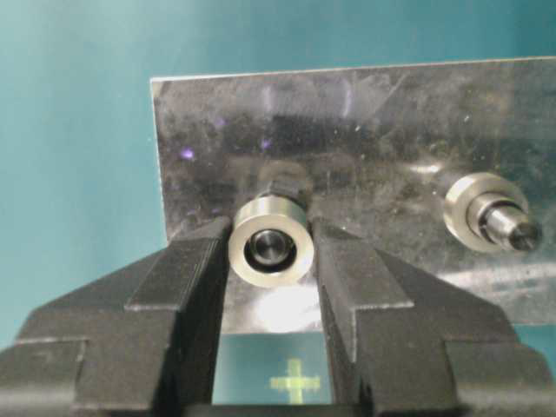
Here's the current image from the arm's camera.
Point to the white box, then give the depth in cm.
Can't see any white box.
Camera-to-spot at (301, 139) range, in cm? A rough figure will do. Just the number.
21
